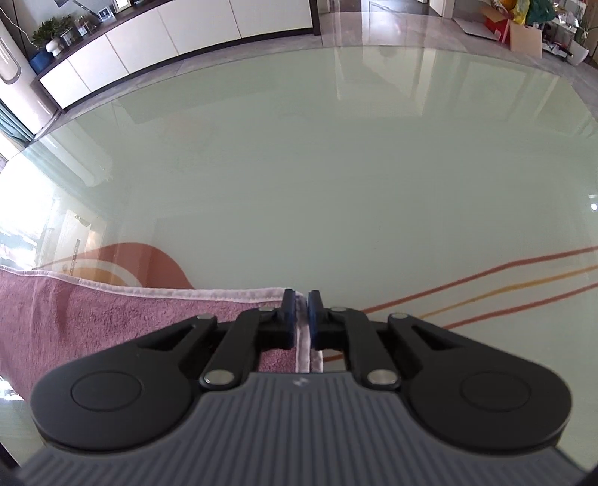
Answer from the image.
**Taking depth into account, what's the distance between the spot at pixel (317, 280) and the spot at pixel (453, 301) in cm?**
9.4

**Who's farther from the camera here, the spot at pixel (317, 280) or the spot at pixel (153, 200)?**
spot at pixel (153, 200)

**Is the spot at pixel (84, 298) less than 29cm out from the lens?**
Yes

